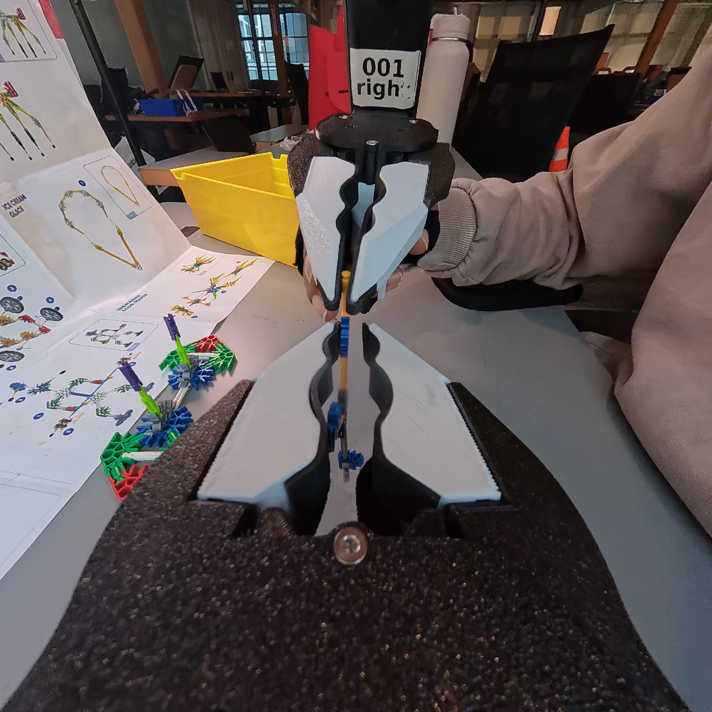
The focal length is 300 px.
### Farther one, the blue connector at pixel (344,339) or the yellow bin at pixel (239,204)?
The yellow bin.

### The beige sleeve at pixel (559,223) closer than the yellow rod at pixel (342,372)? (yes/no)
No.

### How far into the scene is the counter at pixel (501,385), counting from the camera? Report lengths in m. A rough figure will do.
0.27 metres.

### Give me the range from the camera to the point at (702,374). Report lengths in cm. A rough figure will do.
20 centimetres.

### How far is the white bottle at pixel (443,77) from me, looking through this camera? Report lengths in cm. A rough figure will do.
59 centimetres.

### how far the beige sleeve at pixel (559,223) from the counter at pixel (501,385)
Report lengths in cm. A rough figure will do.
20 centimetres.

